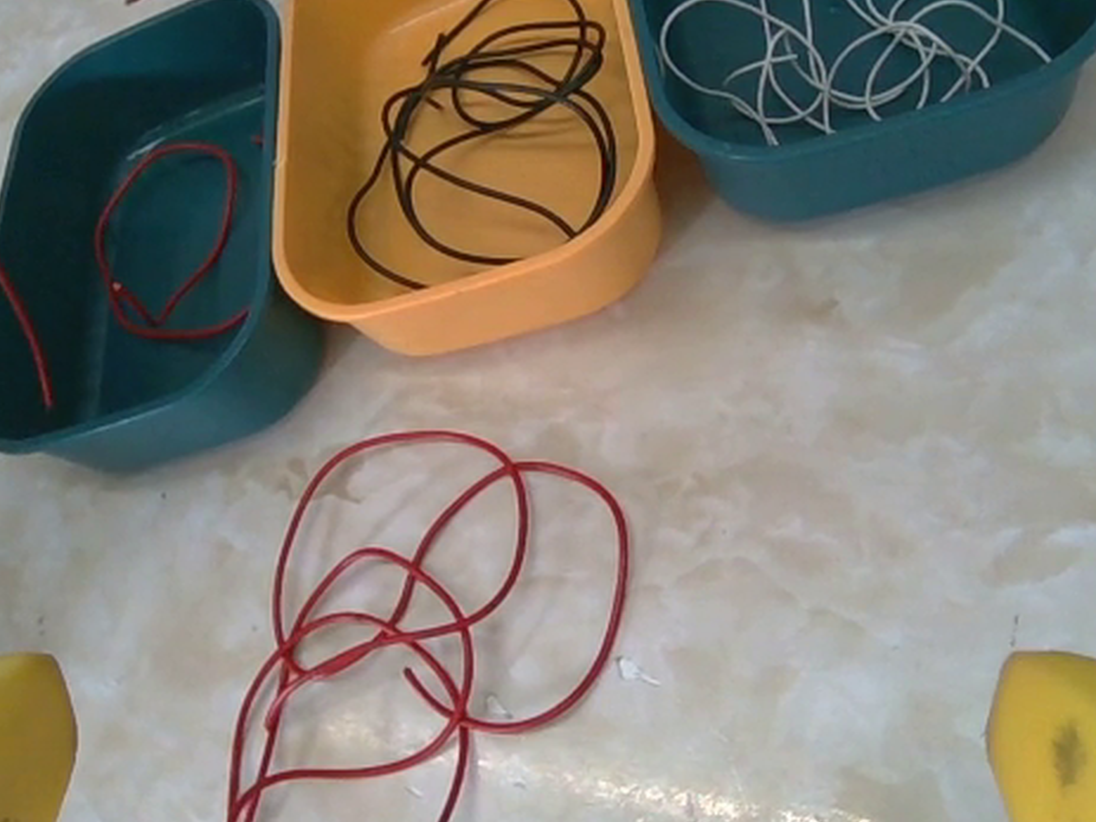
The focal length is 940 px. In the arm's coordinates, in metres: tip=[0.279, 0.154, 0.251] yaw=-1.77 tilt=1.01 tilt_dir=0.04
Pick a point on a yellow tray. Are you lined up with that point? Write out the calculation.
Yellow tray: at (481, 304)
Spot straight below the gripper: (807, 813)
Error right in the picture ~ -0.090 m
Error up in the picture ~ 0.176 m
Picture right, in the arm's axes = (cos(yaw), sin(yaw)) = (cos(-1.77), sin(-1.77)) = (-0.198, -0.980)
Picture up, in the arm's axes = (-sin(yaw), cos(yaw)) = (0.980, -0.198)
Move = error right * picture right + error up * picture up = -0.090 * (-0.198, -0.980) + 0.176 * (0.980, -0.198) = (0.190, 0.053) m
New position = tip + move = (0.279, 0.154) + (0.190, 0.053) = (0.469, 0.207) m
Distance to move = sqrt(0.190**2 + 0.053**2) = 0.197 m
Lined up (within 0.02 m)? 0.197 >= 0.02, so no
